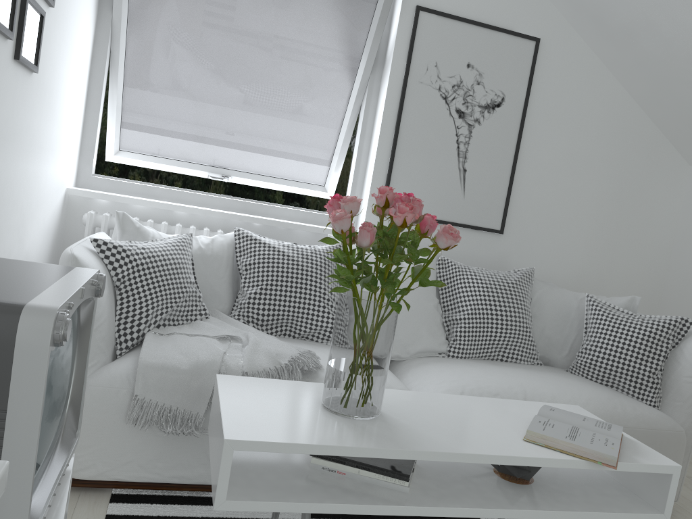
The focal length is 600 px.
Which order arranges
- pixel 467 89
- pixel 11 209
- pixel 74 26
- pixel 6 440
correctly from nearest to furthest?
pixel 6 440 → pixel 11 209 → pixel 74 26 → pixel 467 89

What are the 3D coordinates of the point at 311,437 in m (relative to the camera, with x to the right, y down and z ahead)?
(-0.08, 0.41, 1.36)

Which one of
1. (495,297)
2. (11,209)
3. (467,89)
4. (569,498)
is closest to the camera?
(569,498)

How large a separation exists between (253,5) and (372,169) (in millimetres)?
988

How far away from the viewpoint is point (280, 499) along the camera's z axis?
1.34m

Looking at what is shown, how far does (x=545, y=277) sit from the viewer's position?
11.3ft

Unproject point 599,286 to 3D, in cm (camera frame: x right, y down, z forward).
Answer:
(149, 16, 354)

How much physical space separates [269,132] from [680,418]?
95.9 inches

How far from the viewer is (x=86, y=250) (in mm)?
2044

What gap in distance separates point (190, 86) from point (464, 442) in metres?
2.39

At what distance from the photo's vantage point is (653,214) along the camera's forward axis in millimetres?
3568

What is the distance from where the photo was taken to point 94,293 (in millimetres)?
1106

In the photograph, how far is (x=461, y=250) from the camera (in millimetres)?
3291

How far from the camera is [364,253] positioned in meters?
1.45

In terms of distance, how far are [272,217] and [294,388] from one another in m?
1.59

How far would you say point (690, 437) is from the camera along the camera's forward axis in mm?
2509

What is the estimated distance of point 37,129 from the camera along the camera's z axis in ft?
6.80

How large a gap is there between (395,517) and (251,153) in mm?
2111

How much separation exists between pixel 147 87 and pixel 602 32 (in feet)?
7.86

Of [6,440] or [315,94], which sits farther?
[315,94]

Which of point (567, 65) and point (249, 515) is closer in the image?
point (249, 515)

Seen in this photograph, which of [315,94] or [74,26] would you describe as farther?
[315,94]

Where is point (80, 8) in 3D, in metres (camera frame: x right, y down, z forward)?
(-1.09, -1.03, 2.47)
